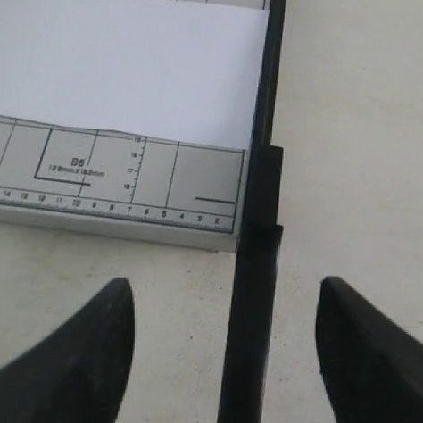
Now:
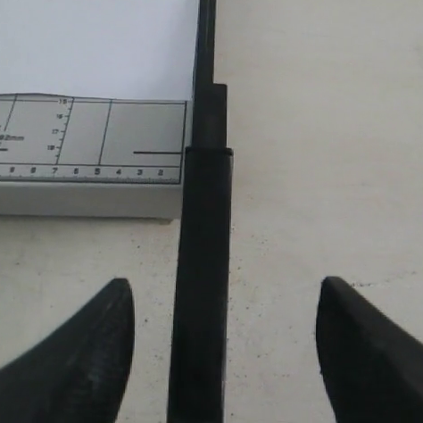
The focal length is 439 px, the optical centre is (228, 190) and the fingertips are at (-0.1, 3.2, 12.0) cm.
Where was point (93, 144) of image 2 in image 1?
[161, 186]
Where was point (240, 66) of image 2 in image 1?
[296, 98]
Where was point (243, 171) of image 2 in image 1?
[286, 213]
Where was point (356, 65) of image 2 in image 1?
[403, 108]
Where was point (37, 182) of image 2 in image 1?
[114, 219]
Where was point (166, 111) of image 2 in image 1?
[225, 158]
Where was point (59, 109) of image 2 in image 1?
[134, 147]
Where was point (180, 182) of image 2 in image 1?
[233, 232]
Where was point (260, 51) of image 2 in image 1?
[316, 83]
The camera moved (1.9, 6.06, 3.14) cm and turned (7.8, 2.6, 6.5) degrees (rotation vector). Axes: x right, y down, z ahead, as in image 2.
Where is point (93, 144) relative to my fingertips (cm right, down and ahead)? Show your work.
In image 1: (161, 186)
Lens distortion: small
With the camera's turn undone = (161, 186) rotated by (-7.8, -2.6, -6.5) degrees = (143, 255)
Parallax in y = 255 − 144 = 111 px
Pixels from centre = 255 − 190 = 65 px
Depth = (focal length × move down − pixels from centre × move ahead) ÷ parallax = (439 × 6.06 − 65 × 3.14) ÷ 111 = (2660.34 − 204.1) ÷ 111 = 2456.24 ÷ 111 = 22.1 cm
Right of the camera = (x − centre x) × depth ÷ focal length = (93 − 228) × 22.1 ÷ 439 = -6.8 cm
Down from the camera = (y − centre y) × depth ÷ focal length = (144 − 190) × 22.1 ÷ 439 = -2.3 cm
From the fingertips = (right, down, depth) − fingertips = (-6.8, -2.3, 22.1) − (-0.1, 3.2, 12.0) = (-6.7, -5.5, 10.1) cm
Would the fingertips close on that exact spot? no
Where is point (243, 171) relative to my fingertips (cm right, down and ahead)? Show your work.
In image 1: (286, 213)
Lens distortion: small
With the camera's turn undone = (286, 213) rotated by (-7.8, -2.6, -6.5) degrees = (272, 268)
Parallax in y = 268 − 171 = 97 px
Pixels from centre = 268 − 190 = 78 px
Depth = (focal length × move down − pixels from centre × move ahead) ÷ parallax = (439 × 6.06 − 78 × 3.14) ÷ 97 = (2660.34 − 244.92) ÷ 97 = 2415.42 ÷ 97 = 24.9 cm
Right of the camera = (x − centre x) × depth ÷ focal length = (243 − 228) × 24.9 ÷ 439 = 0.9 cm
Down from the camera = (y − centre y) × depth ÷ focal length = (171 − 190) × 24.9 ÷ 439 = -1.1 cm
From the fingertips = (right, down, depth) − fingertips = (0.9, -1.1, 24.9) − (-0.1, 3.2, 12.0) = (1.0, -4.3, 12.9) cm
Would the fingertips close on that exact spot? no
